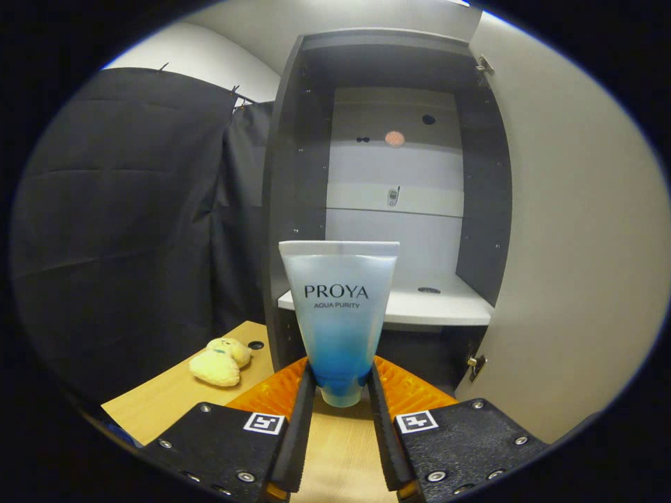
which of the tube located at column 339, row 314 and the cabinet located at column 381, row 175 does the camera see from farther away the cabinet
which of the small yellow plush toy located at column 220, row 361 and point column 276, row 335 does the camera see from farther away the small yellow plush toy located at column 220, row 361
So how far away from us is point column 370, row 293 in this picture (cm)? 9.0 cm
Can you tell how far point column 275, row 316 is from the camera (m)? 0.319 m
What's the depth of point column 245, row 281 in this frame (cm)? 86.3 cm
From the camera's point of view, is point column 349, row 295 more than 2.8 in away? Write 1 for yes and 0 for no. 1
